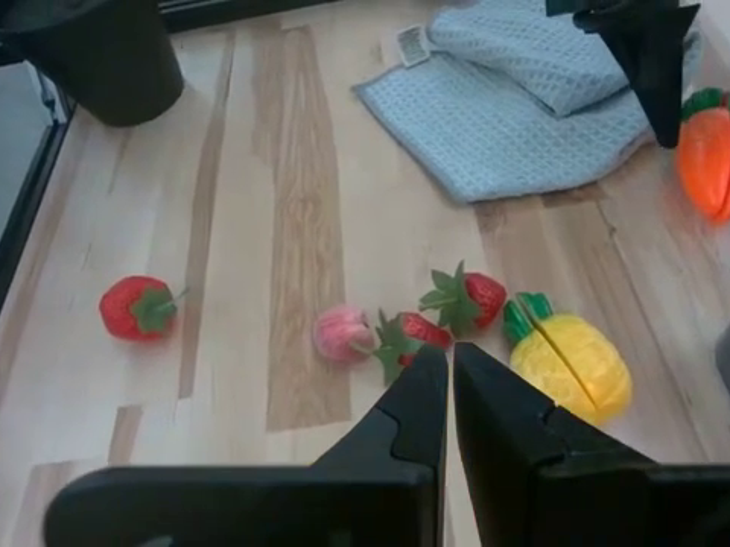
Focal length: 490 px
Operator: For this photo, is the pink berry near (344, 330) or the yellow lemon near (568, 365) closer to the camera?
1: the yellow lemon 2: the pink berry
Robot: 1
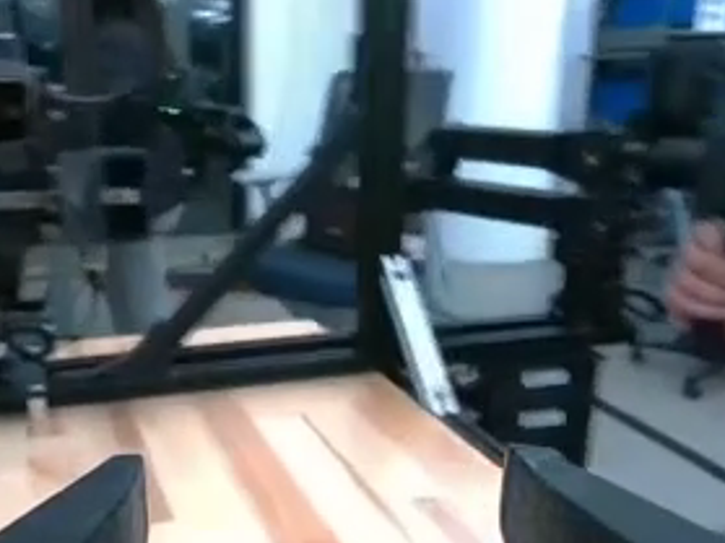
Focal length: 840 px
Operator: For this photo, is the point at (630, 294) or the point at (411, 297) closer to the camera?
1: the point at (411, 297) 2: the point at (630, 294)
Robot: 1
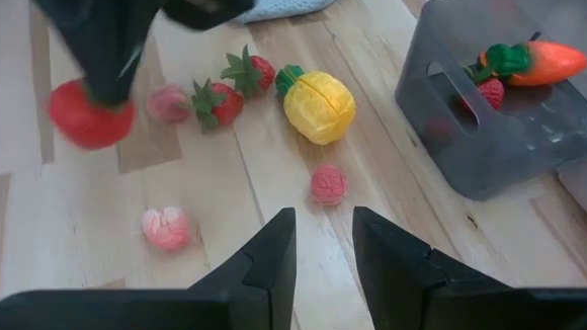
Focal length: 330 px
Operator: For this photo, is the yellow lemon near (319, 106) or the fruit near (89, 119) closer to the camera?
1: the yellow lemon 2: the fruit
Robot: 2
